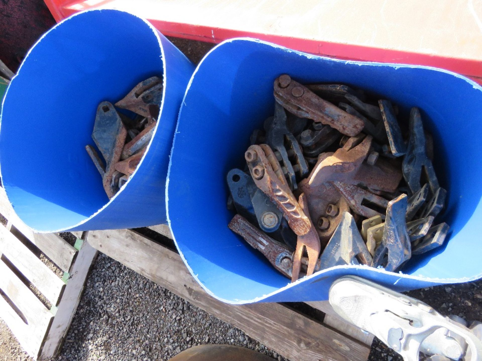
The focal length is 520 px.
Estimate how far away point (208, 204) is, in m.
1.179
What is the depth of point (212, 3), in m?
1.259
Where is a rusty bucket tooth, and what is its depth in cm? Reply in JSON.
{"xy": [109, 142], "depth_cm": 136.9}
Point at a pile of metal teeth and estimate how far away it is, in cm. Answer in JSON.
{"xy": [337, 182], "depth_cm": 111.5}
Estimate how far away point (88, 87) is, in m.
1.334
